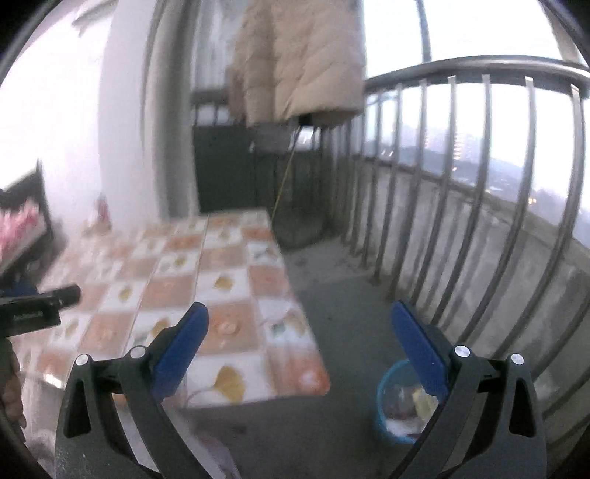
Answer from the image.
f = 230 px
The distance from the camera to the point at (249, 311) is 30 cm.
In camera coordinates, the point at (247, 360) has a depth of 23 cm.
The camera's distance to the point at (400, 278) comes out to 103 cm.
